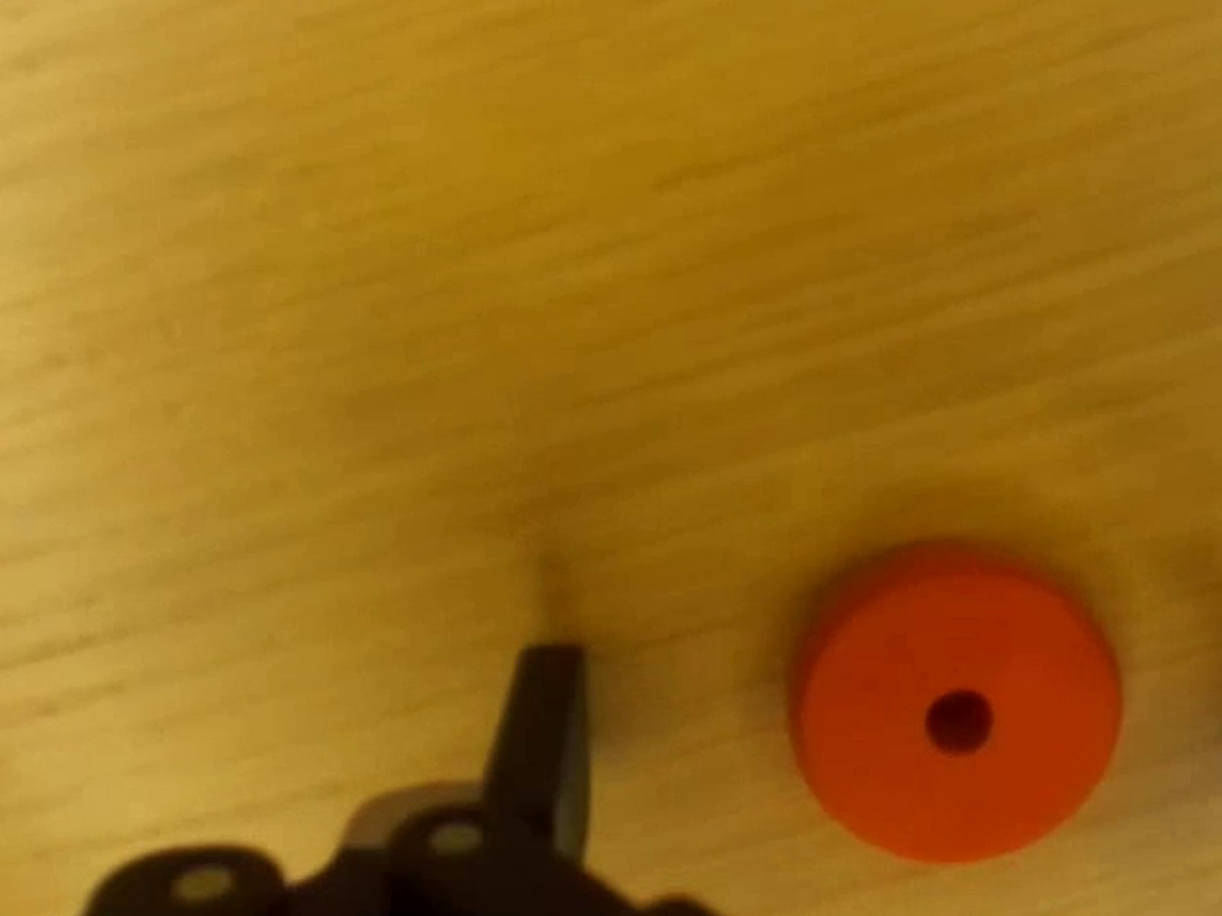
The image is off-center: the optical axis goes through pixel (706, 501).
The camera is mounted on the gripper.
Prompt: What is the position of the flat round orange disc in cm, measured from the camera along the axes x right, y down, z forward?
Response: 3.4, 3.2, 15.7

